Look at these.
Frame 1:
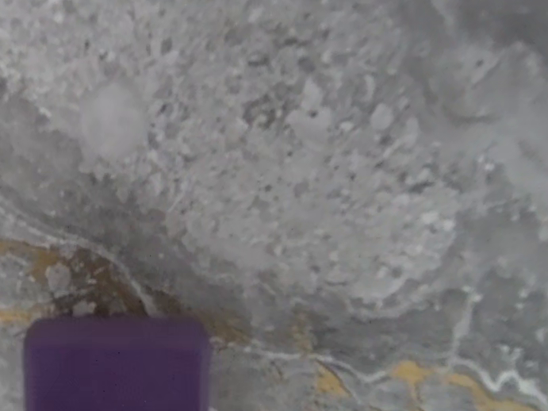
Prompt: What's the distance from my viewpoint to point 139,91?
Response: 9.5 centimetres

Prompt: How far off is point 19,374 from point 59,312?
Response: 1.5 centimetres

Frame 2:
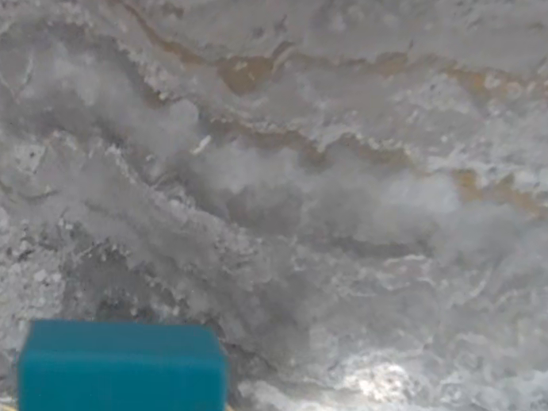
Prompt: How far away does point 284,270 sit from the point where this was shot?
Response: 12.6 centimetres

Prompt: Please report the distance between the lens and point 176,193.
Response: 11.9 centimetres

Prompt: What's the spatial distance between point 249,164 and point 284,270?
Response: 2.4 centimetres

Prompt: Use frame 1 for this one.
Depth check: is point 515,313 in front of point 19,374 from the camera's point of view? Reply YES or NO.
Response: NO

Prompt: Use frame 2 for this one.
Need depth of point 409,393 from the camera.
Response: 13.5 centimetres

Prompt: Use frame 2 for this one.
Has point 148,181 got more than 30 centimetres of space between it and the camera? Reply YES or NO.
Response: NO

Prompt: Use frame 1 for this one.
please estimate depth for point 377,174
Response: 10.8 centimetres

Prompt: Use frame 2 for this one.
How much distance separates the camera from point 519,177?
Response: 13.5 centimetres

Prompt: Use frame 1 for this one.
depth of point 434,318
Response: 11.3 centimetres

